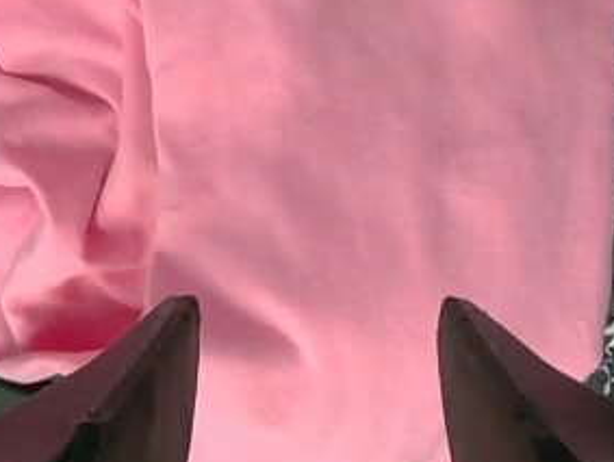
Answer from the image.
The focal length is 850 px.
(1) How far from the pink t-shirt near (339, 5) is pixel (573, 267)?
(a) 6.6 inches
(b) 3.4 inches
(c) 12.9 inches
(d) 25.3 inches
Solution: (b)
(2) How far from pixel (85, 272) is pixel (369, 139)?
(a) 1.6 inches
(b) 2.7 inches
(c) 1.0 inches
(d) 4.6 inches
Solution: (d)
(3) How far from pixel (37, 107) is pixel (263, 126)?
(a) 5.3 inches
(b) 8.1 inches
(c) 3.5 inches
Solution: (c)
